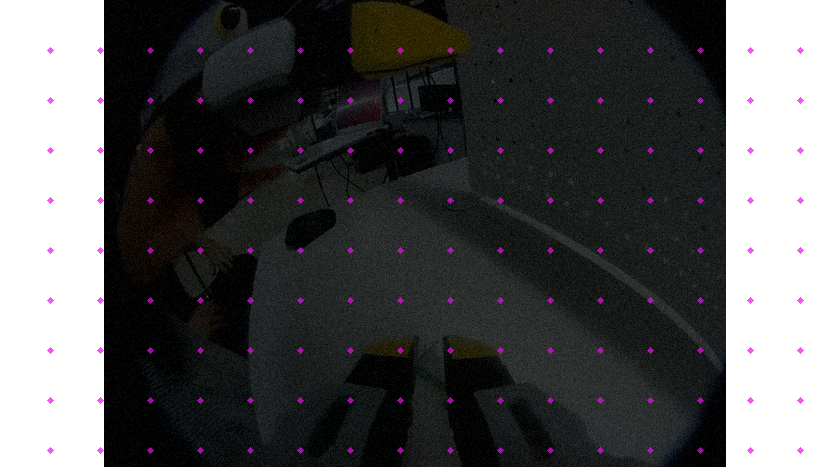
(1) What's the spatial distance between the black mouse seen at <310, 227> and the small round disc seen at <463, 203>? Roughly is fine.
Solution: About 25 centimeters
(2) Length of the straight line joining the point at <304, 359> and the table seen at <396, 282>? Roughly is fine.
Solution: About 12 centimeters
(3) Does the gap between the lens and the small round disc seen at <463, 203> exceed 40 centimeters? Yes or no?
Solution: No
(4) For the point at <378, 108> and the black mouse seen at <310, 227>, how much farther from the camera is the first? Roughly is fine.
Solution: About 15 centimeters
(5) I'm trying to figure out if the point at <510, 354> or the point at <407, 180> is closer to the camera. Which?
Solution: The point at <510, 354>
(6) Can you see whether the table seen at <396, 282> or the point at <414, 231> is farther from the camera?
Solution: The point at <414, 231>
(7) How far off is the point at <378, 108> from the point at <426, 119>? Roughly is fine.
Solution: About 215 centimeters
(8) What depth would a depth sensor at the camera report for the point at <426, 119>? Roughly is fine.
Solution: About 225 centimeters
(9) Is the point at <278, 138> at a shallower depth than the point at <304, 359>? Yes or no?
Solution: Yes
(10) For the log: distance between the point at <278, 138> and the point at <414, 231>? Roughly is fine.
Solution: About 20 centimeters
